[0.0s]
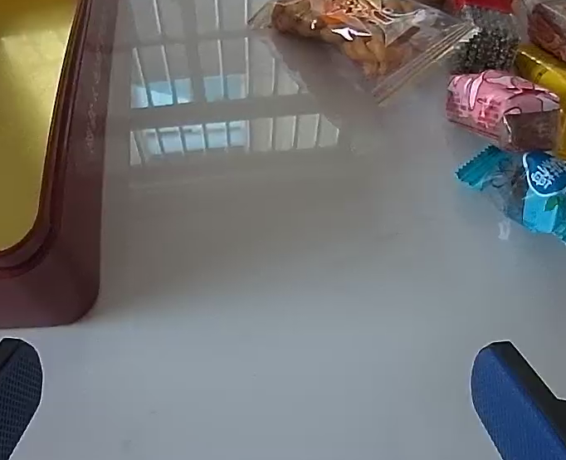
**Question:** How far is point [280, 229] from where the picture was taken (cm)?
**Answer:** about 18.5cm

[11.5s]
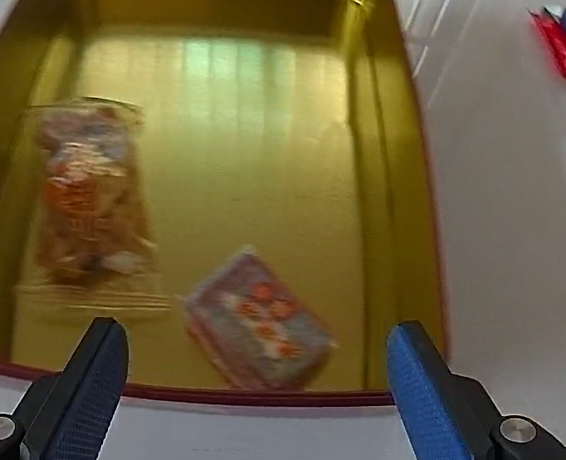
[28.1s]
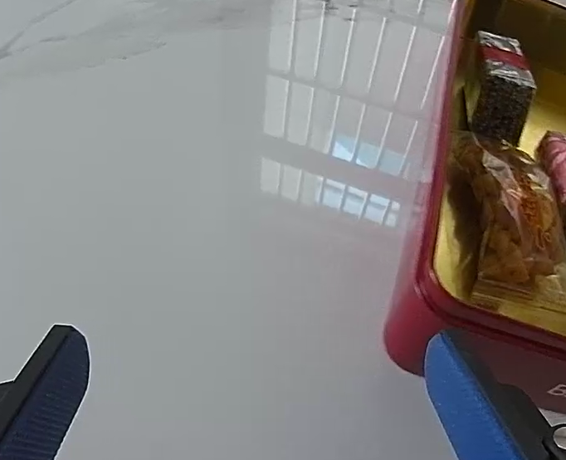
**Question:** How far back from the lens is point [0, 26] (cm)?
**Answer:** about 29.3cm

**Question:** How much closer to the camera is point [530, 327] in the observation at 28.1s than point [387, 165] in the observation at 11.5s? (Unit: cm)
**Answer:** 8.2cm

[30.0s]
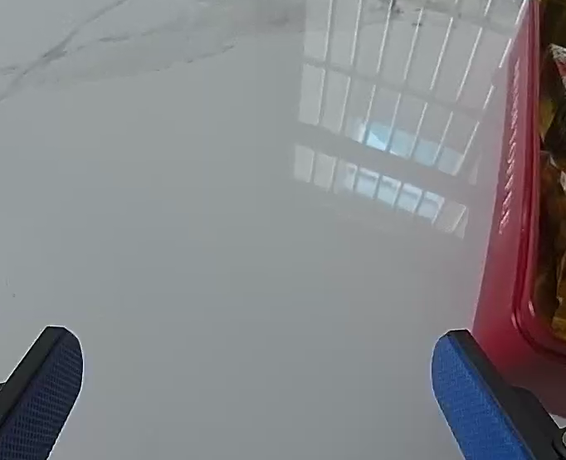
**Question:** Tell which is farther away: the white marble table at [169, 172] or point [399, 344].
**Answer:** the white marble table at [169, 172]

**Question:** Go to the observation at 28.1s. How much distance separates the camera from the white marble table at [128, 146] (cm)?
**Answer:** about 23.6cm

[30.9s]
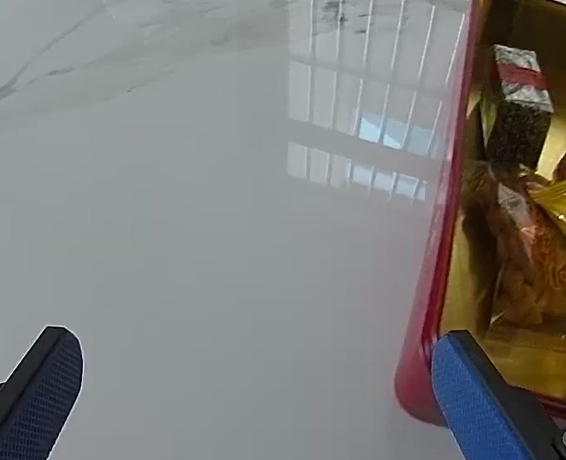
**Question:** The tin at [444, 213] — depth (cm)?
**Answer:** about 17.4cm

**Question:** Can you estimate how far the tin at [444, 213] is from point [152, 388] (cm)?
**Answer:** about 12.7cm

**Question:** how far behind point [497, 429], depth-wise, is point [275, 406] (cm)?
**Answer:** about 10.4cm

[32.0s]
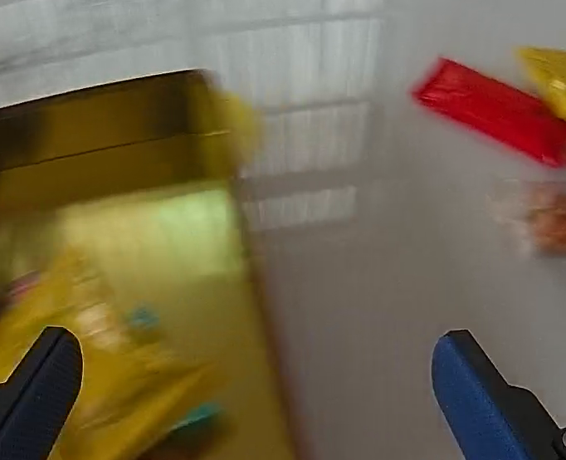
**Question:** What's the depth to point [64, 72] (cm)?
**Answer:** about 35.0cm

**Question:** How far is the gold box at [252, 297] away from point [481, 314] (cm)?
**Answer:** about 11.2cm

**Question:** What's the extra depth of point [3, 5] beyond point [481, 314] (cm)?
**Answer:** about 18.9cm

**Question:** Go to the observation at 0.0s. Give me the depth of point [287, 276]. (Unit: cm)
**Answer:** about 17.6cm

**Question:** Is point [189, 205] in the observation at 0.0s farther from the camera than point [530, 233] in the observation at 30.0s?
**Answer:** yes

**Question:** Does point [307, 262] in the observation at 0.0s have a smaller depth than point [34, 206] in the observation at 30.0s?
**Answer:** yes

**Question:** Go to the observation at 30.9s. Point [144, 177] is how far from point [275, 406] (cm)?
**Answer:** about 12.7cm

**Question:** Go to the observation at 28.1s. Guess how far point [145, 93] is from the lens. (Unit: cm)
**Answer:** about 25.9cm

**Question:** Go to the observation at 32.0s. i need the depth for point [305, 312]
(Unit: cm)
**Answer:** about 23.7cm

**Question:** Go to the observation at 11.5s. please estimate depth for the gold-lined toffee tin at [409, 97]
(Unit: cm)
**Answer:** about 19.4cm

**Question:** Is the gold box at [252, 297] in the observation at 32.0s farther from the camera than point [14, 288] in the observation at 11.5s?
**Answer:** yes

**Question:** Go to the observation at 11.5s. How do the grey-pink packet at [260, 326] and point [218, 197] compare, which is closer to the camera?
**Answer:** the grey-pink packet at [260, 326]

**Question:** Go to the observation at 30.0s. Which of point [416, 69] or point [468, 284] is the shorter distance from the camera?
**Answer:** point [468, 284]

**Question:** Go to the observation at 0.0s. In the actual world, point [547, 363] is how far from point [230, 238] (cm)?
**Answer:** about 12.5cm

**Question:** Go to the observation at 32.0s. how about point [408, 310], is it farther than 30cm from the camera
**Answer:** no

